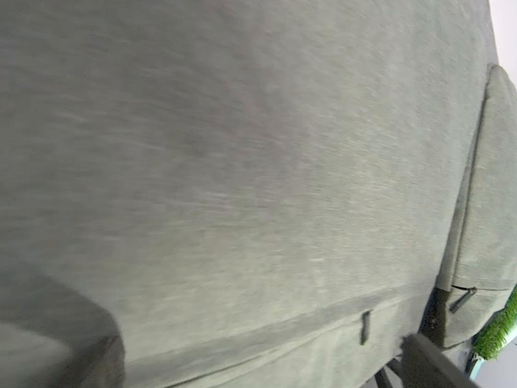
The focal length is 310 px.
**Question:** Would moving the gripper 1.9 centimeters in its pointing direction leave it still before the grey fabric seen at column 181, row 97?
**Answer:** Yes

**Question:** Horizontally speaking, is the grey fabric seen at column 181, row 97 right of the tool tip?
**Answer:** No

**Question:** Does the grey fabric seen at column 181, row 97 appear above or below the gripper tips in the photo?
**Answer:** Above

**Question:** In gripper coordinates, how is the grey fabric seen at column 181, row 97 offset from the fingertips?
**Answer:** Left: 2.4 centimeters, up: 6.5 centimeters and forward: 3.8 centimeters

